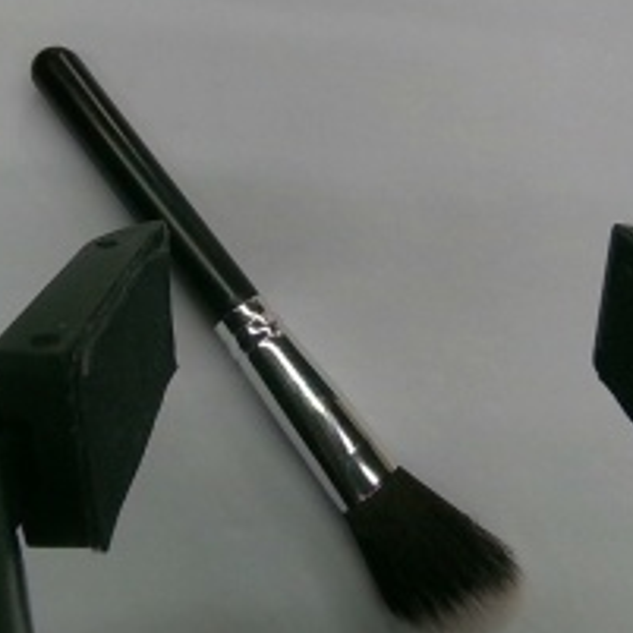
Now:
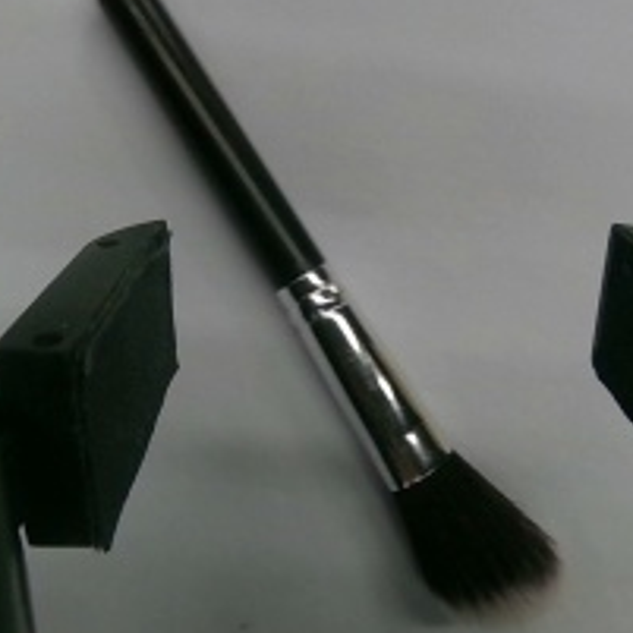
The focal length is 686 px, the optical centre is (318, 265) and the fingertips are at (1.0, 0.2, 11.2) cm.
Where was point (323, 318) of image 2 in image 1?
[259, 348]
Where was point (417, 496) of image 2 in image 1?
[366, 512]
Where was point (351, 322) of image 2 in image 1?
[287, 350]
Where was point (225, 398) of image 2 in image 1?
[172, 439]
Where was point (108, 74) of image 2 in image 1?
[47, 149]
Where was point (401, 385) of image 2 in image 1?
[343, 408]
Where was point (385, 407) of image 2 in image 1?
[328, 427]
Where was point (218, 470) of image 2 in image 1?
[171, 510]
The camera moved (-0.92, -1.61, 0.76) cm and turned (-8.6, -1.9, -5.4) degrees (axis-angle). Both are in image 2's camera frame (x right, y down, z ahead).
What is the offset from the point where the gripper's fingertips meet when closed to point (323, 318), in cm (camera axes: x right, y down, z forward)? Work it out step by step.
Match in image 1: (259, 348)
Lens distortion: small
Corrected for the turn = (259, 348) rotated by (8.6, 1.9, 5.4) degrees = (280, 240)
Shift in y = 240 - 318 = -78 px
Pixels from centre = 240 - 265 = -25 px
Depth = (focal length * move down - pixels from centre * move ahead) / shift = (686 * (-1.61) - (-25) * 0.76) / (-78) = (-1104.46 - (-19)) / (-78) = -1085.46 / (-78) = 13.9 cm
Right of the camera = (x - centre x) * depth / focal length = (323 - 318) * 13.9 / 686 = 0.1 cm
Down from the camera = (y - centre y) * depth / focal length = (318 - 265) * 13.9 / 686 = 1.1 cm
Offset = (right, down, depth) - fingertips = (0.1, 1.1, 13.9) - (1.0, 0.2, 11.2) = (-0.9, 0.9, 2.7) cm
Between the fingers? no
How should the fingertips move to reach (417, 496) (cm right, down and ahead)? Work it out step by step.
Match in image 1: (366, 512)
Lens distortion: small
Corrected for the turn = (366, 512) rotated by (8.6, 1.9, 5.4) degrees = (369, 406)
Shift in y = 406 - 496 = -90 px
Pixels from centre = 406 - 265 = 141 px
Depth = (focal length * move down - pixels from centre * move ahead) / shift = (686 * (-1.61) - 141 * 0.76) / (-90) = (-1104.46 - 107.16) / (-90) = -1211.62 / (-90) = 13.5 cm
Right of the camera = (x - centre x) * depth / focal length = (417 - 318) * 13.5 / 686 = 1.9 cm
Down from the camera = (y - centre y) * depth / focal length = (496 - 265) * 13.5 / 686 = 4.5 cm
Offset = (right, down, depth) - fingertips = (1.9, 4.5, 13.5) - (1.0, 0.2, 11.2) = (0.9, 4.3, 2.3) cm
Between the fingers? no
